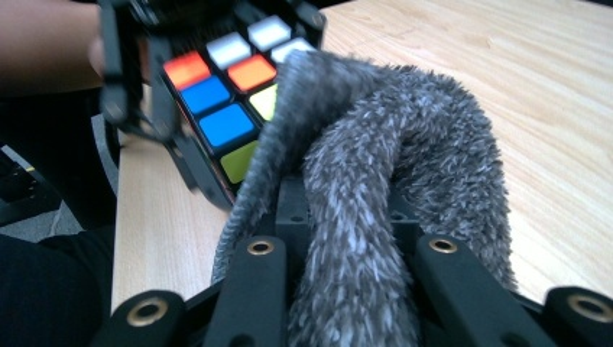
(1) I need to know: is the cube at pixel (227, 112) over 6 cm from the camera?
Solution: Yes
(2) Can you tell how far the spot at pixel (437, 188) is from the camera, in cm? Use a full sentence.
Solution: The distance between the lens and the spot at pixel (437, 188) is 9.5 cm.
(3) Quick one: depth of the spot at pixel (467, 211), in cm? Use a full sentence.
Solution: The spot at pixel (467, 211) is at a depth of 9.1 cm.
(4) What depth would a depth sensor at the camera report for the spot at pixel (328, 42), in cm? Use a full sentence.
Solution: The image puts the spot at pixel (328, 42) at a depth of 42.0 cm.
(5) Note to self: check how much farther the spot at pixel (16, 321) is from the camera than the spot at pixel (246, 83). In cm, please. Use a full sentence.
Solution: From the camera, the spot at pixel (16, 321) is more distant than the spot at pixel (246, 83) by 5.4 cm.
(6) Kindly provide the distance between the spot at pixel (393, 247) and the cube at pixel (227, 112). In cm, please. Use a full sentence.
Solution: In the real scene, the spot at pixel (393, 247) and the cube at pixel (227, 112) are separated by 8.6 cm, point to point.
